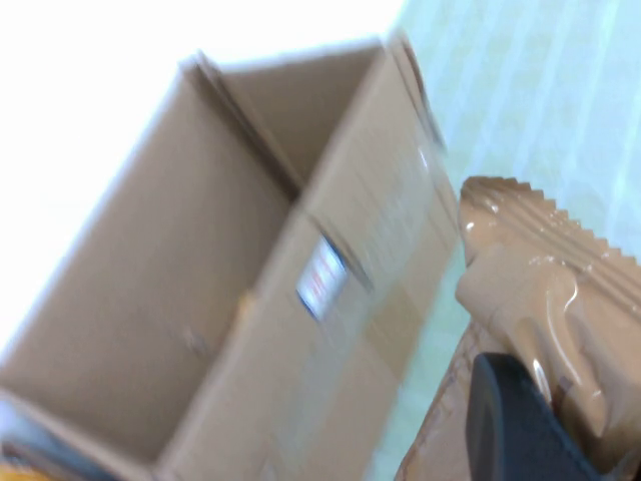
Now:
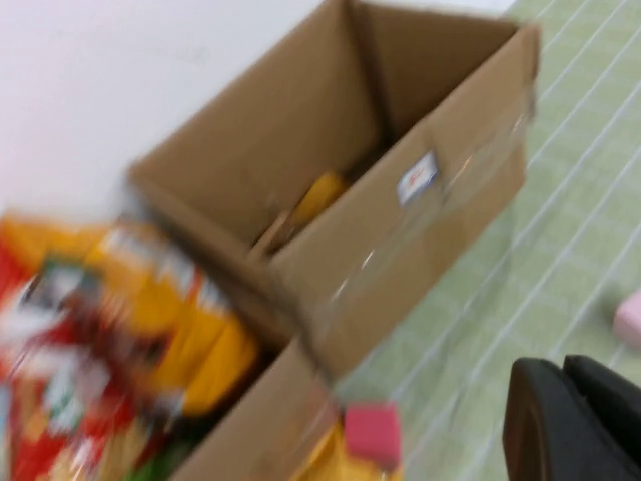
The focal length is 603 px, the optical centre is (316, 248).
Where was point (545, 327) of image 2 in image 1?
hidden
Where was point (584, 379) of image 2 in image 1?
on the gripper
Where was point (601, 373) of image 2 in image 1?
on the gripper
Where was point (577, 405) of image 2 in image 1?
on the gripper
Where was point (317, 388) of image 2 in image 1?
out of view
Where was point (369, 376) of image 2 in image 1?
out of view
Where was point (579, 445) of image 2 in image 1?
on the gripper
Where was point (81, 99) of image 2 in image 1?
out of view
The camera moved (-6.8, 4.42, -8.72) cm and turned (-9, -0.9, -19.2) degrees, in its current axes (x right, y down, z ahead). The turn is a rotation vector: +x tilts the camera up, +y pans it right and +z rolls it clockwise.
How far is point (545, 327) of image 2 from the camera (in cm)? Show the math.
In image 1: hidden, so can't triangulate
Estimated depth ≈ 55.0 cm
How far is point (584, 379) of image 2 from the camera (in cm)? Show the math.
In image 1: it moves with the camera, so can't triangulate
Estimated depth ≈ 9.9 cm
